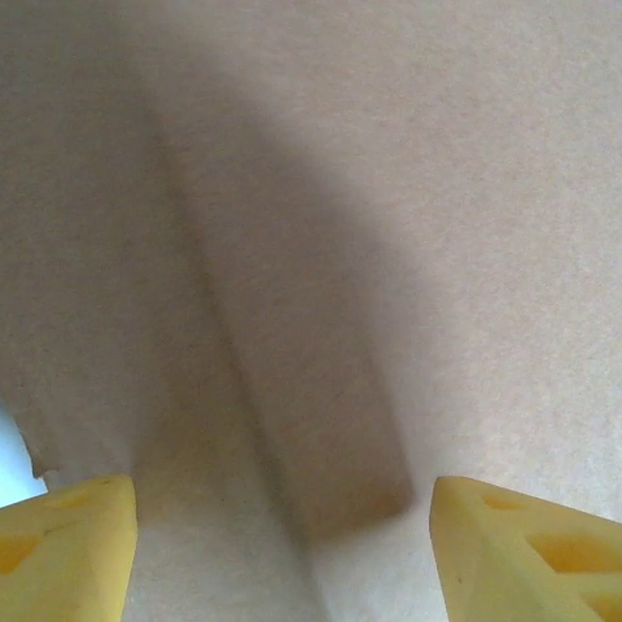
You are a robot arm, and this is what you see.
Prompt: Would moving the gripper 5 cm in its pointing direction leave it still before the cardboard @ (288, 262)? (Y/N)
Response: N

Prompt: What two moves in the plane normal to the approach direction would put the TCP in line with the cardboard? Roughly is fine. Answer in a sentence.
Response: Shift 0 cm to the right and 3 cm up.

